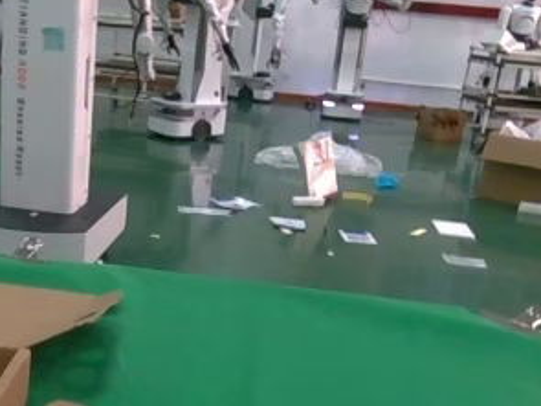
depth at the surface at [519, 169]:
4.85 m
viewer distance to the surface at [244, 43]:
6.78 m
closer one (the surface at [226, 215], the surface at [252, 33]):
the surface at [226, 215]
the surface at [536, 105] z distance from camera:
5.95 m
